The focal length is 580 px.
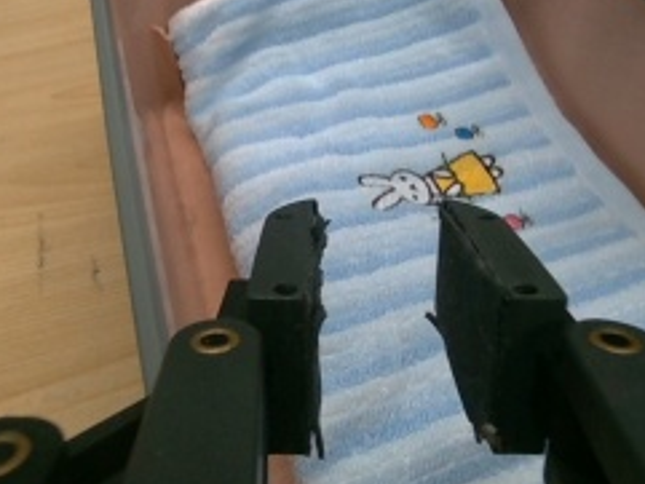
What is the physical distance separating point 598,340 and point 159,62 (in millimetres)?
245

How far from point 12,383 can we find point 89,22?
0.735 feet

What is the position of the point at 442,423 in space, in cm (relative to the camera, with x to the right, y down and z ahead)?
(3.5, 5.3, 17.2)

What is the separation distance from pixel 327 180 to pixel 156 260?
0.105 m

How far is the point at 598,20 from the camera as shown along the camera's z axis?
0.229 meters

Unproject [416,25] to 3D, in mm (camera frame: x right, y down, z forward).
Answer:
(44, -102, 269)

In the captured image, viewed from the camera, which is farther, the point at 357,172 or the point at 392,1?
the point at 392,1

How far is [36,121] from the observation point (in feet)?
0.935

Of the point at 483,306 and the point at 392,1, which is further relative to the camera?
the point at 392,1

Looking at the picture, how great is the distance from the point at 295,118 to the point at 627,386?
0.663 feet

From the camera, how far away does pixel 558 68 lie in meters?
0.258

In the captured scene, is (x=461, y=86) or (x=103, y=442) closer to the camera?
(x=103, y=442)

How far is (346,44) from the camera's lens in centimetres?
26.7

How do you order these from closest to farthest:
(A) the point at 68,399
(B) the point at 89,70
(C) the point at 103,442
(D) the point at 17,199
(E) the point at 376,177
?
(C) the point at 103,442 → (A) the point at 68,399 → (E) the point at 376,177 → (D) the point at 17,199 → (B) the point at 89,70

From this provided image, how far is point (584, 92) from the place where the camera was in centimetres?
24.6

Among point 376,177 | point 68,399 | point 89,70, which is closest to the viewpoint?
point 68,399

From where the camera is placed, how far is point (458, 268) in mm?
94

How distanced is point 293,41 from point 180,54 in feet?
0.173

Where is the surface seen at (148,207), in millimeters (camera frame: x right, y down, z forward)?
(-43, -9, 142)

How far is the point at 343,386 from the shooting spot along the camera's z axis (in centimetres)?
17.9

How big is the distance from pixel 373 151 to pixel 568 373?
0.178 m

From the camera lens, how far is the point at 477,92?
0.259 metres

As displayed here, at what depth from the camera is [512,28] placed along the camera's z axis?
0.264 m
